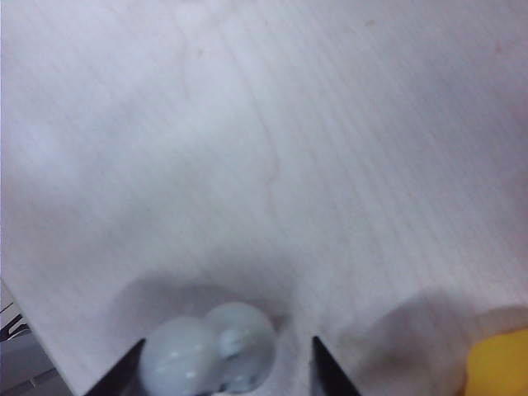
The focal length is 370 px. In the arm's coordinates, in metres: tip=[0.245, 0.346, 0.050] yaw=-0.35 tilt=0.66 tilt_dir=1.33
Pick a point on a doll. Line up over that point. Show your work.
Doll: pixel (210, 355)
Spot straight below the gripper: (233, 342)
Gap right in the image ≈ -0.003 m
Gap up in the image ≈ -0.001 m
Image right, in the arm's axes = (cos(yaw), sin(yaw)) = (cos(-0.35), sin(-0.35)) = (0.939, -0.343)
Image up, in the arm's axes = (-sin(yaw), cos(yaw)) = (0.343, 0.939)
Move = gap right · image right + gap up · image up = -0.003 · (0.939, -0.343) + (-0.001) · (0.343, 0.939) = (-0.003, 0.000) m
New position = tip + move = (0.245, 0.346) + (-0.003, 0.000) = (0.242, 0.346) m
Distance to move = √((-0.003)² + 0.000²) = 0.003 m
Already lined up (within 0.02 m)? 0.003 < 0.02, so yes
